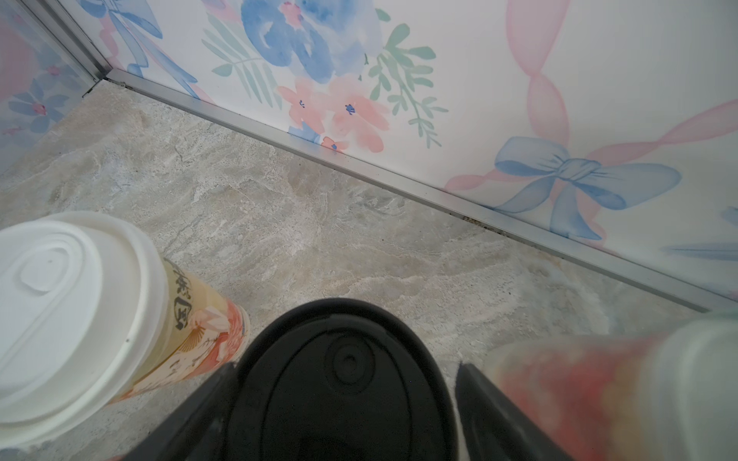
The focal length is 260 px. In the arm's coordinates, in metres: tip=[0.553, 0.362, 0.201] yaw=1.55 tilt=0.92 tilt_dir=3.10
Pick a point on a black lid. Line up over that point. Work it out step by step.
Black lid: pixel (343, 383)
Going straight down, the gripper lands at: (354, 377)
Gap right in the picture ≈ -0.004 m
Gap up in the picture ≈ -0.001 m
Picture right, in the arm's axes = (cos(yaw), sin(yaw)) = (cos(1.55), sin(1.55)) = (0.021, 1.000)
Picture up, in the arm's axes = (-sin(yaw), cos(yaw)) = (-1.000, 0.021)
Move = gap right × picture right + gap up × picture up = -0.004 × (0.021, 1.000) + (-0.001) × (-1.000, 0.021) = (0.001, -0.004) m
Goal = tip + move = (0.553, 0.362) + (0.001, -0.004) = (0.554, 0.358) m
Distance to move = √(0.001² + (-0.004)²) = 0.004 m
Lined up before the move (within 0.02 m)? 0.004 < 0.02, so yes
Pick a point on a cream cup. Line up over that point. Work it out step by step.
Cream cup: pixel (80, 311)
Going straight down, the gripper lands at: (354, 377)
Gap right in the picture ≈ -0.104 m
Gap up in the picture ≈ 0.020 m
Picture right, in the arm's axes = (cos(yaw), sin(yaw)) = (cos(1.55), sin(1.55)) = (0.021, 1.000)
Picture up, in the arm's axes = (-sin(yaw), cos(yaw)) = (-1.000, 0.021)
Move = gap right × picture right + gap up × picture up = -0.104 × (0.021, 1.000) + 0.020 × (-1.000, 0.021) = (-0.022, -0.104) m
Goal = tip + move = (0.553, 0.362) + (-0.022, -0.104) = (0.531, 0.258) m
Distance to move = √((-0.022)² + (-0.104)²) = 0.106 m
Lined up before the move (within 0.02 m)? 0.106 ≥ 0.02, so no
